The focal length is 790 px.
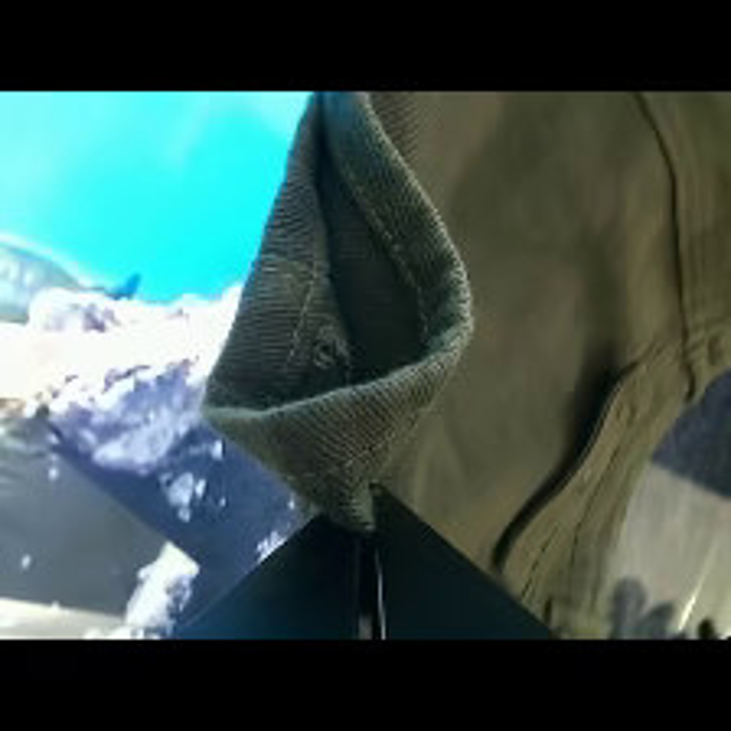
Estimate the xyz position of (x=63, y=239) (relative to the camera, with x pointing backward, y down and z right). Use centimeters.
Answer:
(-20.0, -3.5, -7.1)

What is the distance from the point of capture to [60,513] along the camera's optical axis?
0.222 metres

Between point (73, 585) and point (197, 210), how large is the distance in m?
0.116

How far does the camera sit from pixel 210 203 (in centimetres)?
22.4

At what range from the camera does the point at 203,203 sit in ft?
0.729

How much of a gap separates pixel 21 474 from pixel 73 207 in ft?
0.240

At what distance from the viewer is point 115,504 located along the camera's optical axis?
0.235 meters

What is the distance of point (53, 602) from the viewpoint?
0.227 m

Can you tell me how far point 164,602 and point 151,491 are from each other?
0.042 m

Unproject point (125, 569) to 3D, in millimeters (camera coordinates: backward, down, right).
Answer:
(-244, 60, -67)

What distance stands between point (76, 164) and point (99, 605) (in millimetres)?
131

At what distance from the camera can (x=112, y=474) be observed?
23.1cm

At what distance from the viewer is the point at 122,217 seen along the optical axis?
8.17 inches

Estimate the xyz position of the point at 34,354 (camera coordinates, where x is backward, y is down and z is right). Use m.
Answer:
(-0.205, -0.006, -0.080)

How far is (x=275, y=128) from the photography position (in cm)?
22.9

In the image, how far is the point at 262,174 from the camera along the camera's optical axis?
23.1 cm

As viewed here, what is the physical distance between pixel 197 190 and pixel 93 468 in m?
0.085
